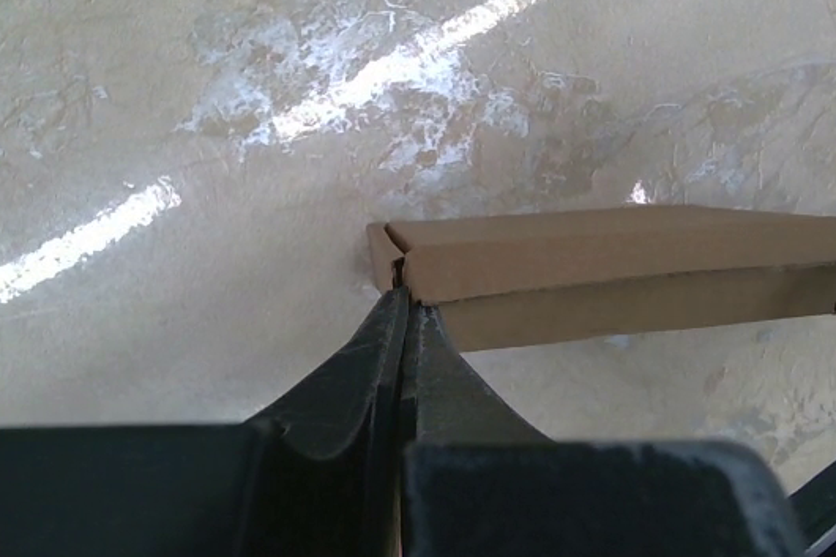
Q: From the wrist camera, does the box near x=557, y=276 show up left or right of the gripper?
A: right
